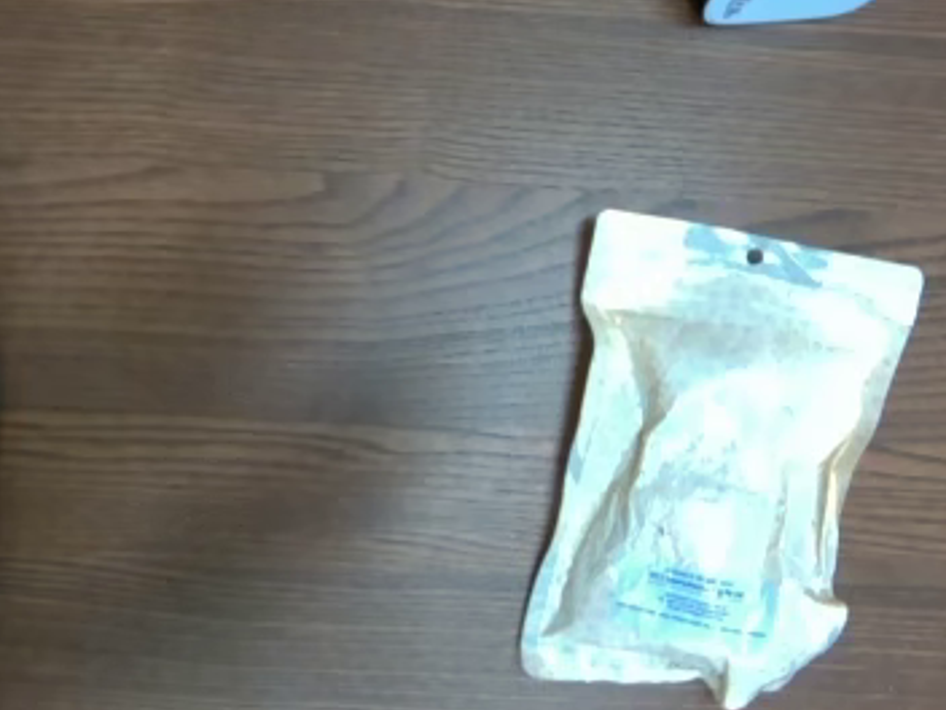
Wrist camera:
**For my lab report, what is the width of the bag near (751, 326) in m? Digits only.**
0.13

**If you measured the bag near (751, 326) with a tape, what would you get along its longest side in m? Digits only.**
0.22

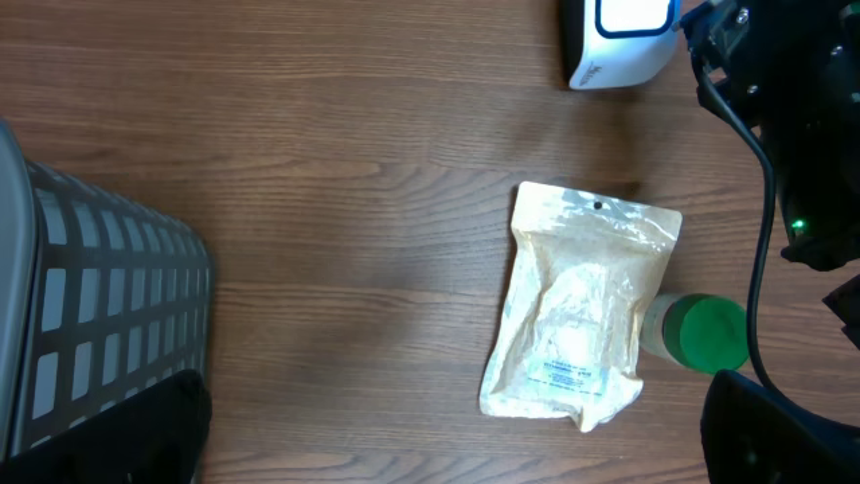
**For my lab report, what is the width of the packet in m? Digits only.**
0.13

**If you measured the packet with a tape, what would you get along its longest side in m? Digits only.**
0.22

